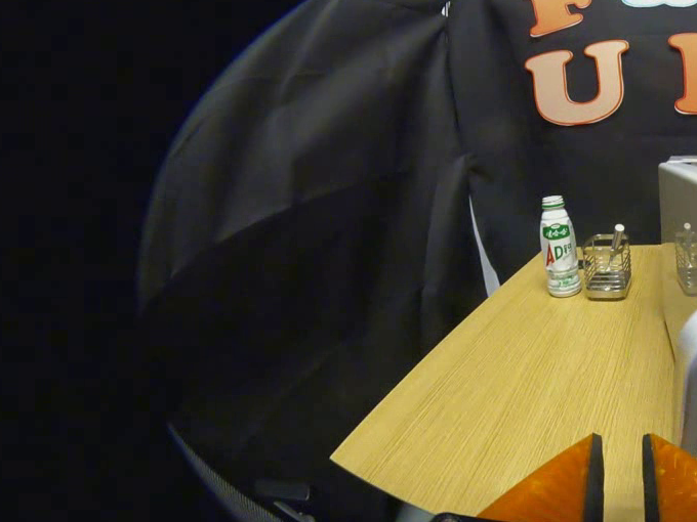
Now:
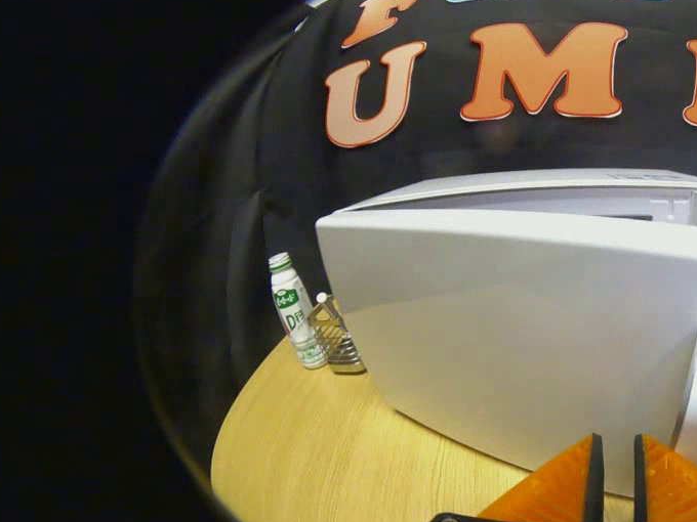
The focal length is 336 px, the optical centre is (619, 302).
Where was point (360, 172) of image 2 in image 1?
[572, 148]
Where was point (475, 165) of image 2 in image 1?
[694, 152]
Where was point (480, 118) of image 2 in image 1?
[692, 112]
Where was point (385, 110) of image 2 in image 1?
[601, 96]
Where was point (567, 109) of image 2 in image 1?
out of view
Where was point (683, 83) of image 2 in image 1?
out of view
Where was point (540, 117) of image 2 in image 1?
out of view
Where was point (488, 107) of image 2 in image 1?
out of view
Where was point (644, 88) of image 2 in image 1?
out of view
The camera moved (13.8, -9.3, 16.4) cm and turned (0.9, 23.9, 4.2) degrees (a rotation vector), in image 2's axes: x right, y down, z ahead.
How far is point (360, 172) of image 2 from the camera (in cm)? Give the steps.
Same point in image 1: (572, 148)
Lens distortion: too large to triangulate
Depth by eye ≈ 53.5 cm
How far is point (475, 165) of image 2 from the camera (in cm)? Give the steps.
Same point in image 1: (694, 152)
Lens distortion: too large to triangulate
Depth by eye ≈ 60.2 cm
